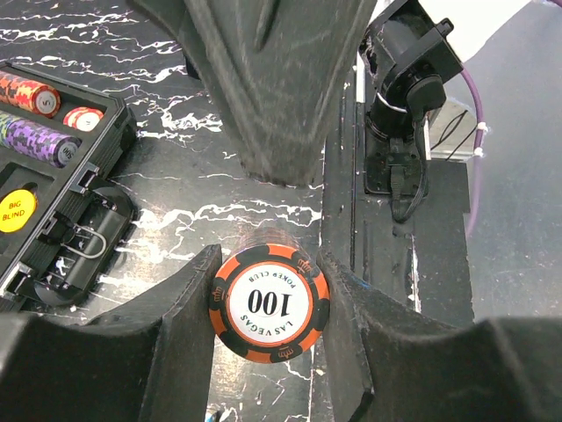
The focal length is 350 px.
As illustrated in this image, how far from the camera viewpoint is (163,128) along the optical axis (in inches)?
17.66

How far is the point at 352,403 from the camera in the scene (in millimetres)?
85

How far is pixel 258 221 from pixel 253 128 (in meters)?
0.302

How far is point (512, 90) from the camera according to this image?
43.6 centimetres

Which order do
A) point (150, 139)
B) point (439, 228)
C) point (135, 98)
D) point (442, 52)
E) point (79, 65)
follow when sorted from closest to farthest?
point (442, 52) < point (439, 228) < point (150, 139) < point (135, 98) < point (79, 65)

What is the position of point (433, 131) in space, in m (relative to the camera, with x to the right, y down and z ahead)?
(0.194, -0.100, 0.417)

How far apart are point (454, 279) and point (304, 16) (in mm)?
340

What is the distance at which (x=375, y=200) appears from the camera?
1.290 ft

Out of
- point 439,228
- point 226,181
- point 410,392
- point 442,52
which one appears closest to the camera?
point 410,392

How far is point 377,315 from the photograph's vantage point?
0.077 m

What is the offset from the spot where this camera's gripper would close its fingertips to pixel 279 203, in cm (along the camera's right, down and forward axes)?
(0.8, -3.0, 24.7)

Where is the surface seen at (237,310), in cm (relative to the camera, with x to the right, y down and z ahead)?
(-1.2, 3.2, 11.2)

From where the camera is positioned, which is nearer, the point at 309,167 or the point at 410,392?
the point at 410,392

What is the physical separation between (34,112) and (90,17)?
9.38 inches

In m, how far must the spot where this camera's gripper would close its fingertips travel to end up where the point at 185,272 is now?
0.049

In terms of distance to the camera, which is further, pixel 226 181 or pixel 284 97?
pixel 226 181

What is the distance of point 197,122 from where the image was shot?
44.8 centimetres

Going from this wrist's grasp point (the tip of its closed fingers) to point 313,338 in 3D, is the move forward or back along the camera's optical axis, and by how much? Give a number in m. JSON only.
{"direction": "back", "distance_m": 0.036}

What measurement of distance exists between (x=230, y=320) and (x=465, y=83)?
47.0 centimetres

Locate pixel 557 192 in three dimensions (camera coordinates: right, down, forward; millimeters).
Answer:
(315, -24, 379)

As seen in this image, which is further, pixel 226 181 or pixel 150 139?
pixel 150 139

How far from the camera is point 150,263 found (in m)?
0.379

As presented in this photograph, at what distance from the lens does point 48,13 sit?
0.554m

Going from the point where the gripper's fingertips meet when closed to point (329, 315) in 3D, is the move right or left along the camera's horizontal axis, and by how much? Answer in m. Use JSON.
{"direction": "right", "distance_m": 0.020}

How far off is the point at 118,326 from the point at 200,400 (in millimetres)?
54

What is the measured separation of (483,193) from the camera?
0.384 metres

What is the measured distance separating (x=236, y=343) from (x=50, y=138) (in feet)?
1.190
